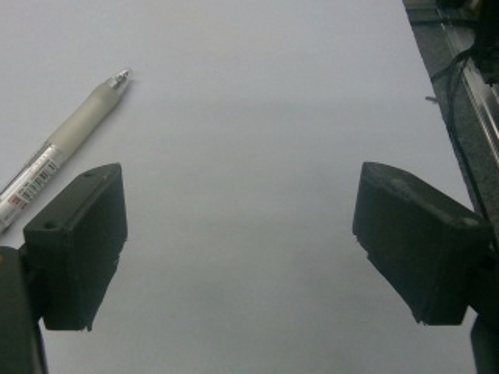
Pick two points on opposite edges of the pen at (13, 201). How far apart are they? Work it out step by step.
Physical size ~ 1.1 cm
Edge pixels: (2, 190), (22, 210)
Size in pixels = sqrt((22 - 2)**2 + (210 - 190)**2) = 28 px
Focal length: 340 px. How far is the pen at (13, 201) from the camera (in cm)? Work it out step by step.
Distance = focal length * physical size / size in pixels = 340 * 1.1 / 28 = 13.4 cm
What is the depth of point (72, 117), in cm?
15.5
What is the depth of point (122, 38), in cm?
19.4
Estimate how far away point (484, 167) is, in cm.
85.6
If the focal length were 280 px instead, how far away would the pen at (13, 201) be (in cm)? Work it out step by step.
Distance = focal length * physical size / size in pixels = 280 * 1.1 / 28 = 11.0 cm
